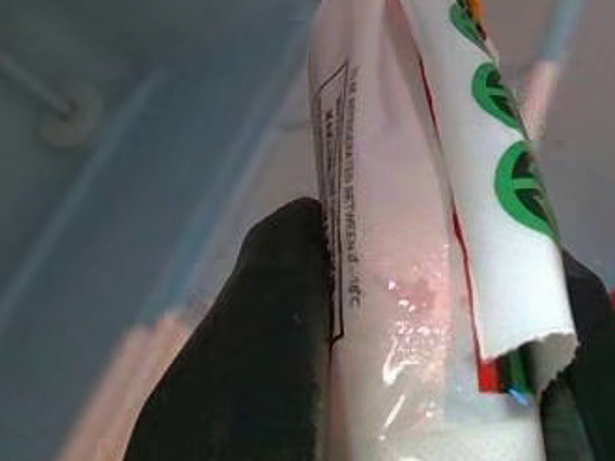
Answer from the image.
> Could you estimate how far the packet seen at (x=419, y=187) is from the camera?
Approximately 7.2 cm.
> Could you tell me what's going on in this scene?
Two dark gripper fingers are on either side of a clear plastic packet with pale pinkish contents. The packet has printed black text and a white wrapper or label with green symbols and a ragged edge. Behind it are blurred blue-grey and pale pinkish surfaces.
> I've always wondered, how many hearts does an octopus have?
An octopus has three hearts.
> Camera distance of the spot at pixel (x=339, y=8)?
That's 9.8 cm.
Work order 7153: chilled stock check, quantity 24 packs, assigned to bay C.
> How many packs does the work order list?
The work order lists 24 packs.
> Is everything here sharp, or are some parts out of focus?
The middle of the photo is fairly clear, but the background is quite blurry.
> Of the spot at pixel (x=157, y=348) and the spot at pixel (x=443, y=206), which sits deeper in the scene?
It's the spot at pixel (x=157, y=348).
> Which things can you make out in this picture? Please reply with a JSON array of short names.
["clear plastic packet with pale pinkish contents", "white label with green symbols", "black gripper fingers", "blurred blue-grey background surface"]
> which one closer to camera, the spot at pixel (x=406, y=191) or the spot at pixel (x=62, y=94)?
The spot at pixel (x=406, y=191).
